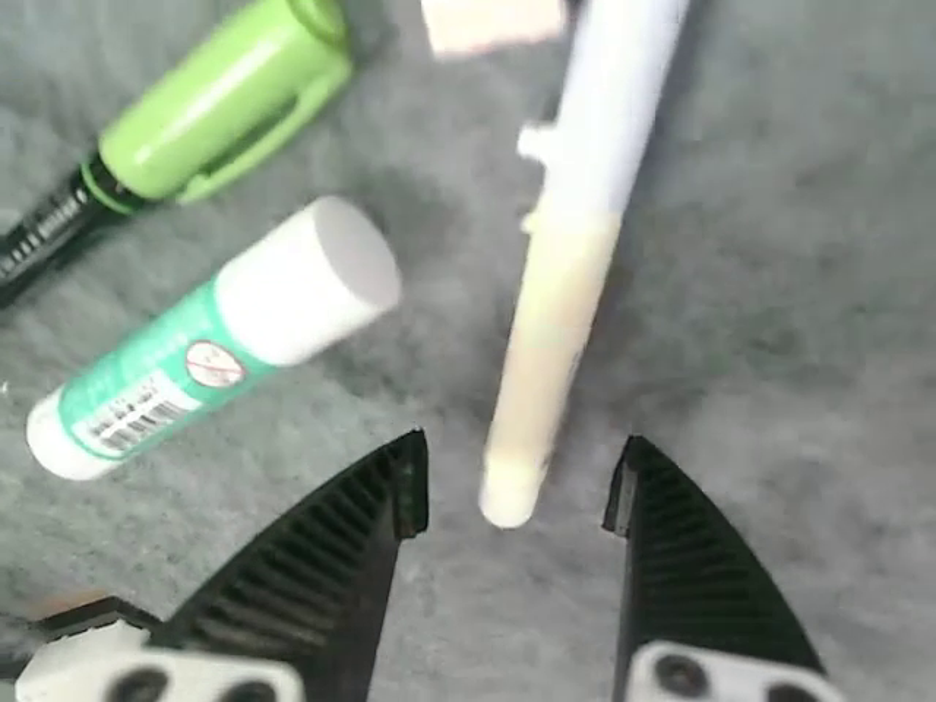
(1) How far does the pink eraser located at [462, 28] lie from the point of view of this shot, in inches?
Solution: 3.2
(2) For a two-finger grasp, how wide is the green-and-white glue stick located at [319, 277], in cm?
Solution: 1.8
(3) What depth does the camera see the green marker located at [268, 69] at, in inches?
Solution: 3.6
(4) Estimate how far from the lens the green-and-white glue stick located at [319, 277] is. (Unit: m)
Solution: 0.101
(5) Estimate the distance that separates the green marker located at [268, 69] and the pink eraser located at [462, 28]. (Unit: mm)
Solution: 29
